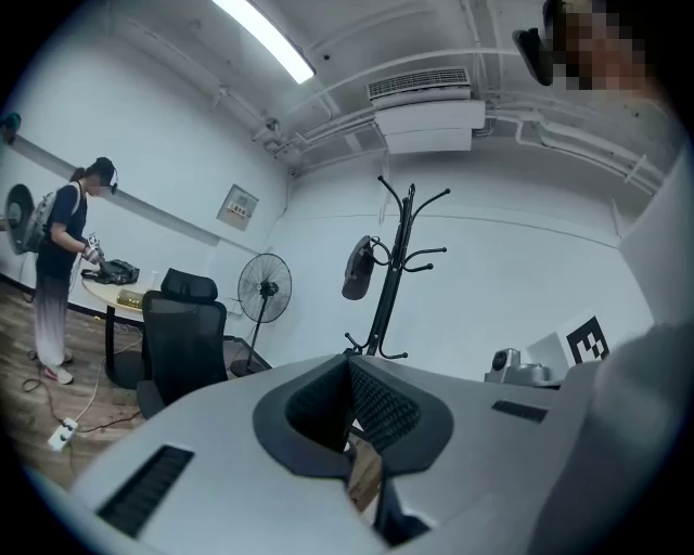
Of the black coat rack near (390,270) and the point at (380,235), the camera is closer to the black coat rack near (390,270).
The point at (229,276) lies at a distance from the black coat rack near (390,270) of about 2.57 metres.
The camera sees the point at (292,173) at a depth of 2.74 metres.
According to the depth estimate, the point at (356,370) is 0.09 metres from the camera.
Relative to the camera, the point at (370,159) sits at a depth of 2.11 metres.
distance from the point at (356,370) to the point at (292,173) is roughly 3.49 metres
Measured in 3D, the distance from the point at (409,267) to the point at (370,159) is 1.76 metres.
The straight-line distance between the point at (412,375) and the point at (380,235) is 1.75 metres.
